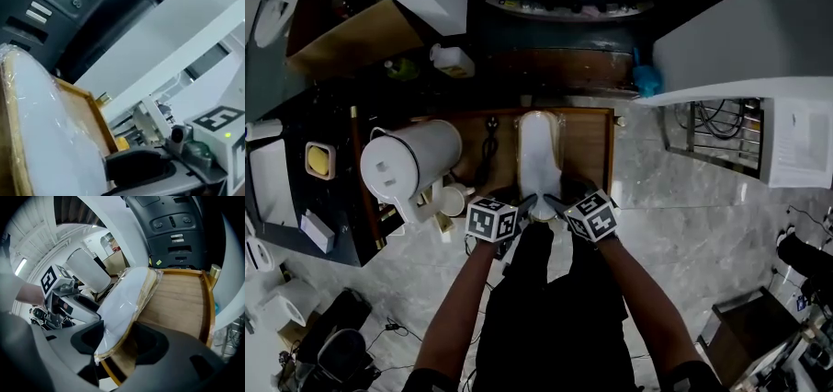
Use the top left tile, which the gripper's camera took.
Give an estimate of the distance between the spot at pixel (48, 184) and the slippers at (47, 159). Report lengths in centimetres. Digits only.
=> 1.9
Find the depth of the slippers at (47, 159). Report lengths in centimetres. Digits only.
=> 8.4
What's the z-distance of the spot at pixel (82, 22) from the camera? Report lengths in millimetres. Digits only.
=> 707
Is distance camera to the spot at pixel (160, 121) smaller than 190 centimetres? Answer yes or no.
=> Yes
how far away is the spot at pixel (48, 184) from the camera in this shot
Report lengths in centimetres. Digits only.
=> 7.3
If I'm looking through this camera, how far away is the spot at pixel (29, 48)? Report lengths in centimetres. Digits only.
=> 57.6
